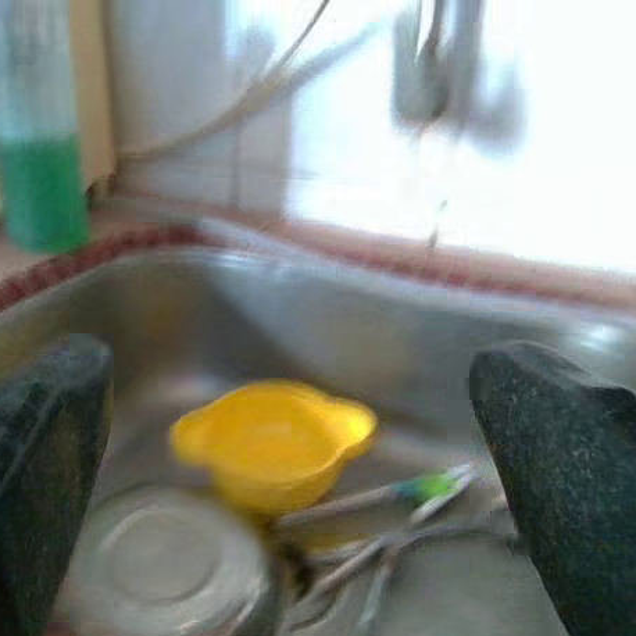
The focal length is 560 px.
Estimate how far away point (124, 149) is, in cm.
53.6
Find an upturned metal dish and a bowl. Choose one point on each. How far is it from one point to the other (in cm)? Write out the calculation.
Upturned metal dish: at (171, 589), depth: about 31.3 cm
Bowl: at (272, 439), depth: about 39.1 cm
Offset across the image: about 9.1 cm
Depth offset = 39.1 - 31.3 = 7.8 cm
Total distance = sqrt(offset across the image^2 + depth offset^2) = sqrt(9.1^2 + 7.8^2) = 12.0 cm
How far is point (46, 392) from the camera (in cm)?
7.3
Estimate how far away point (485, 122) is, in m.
0.402
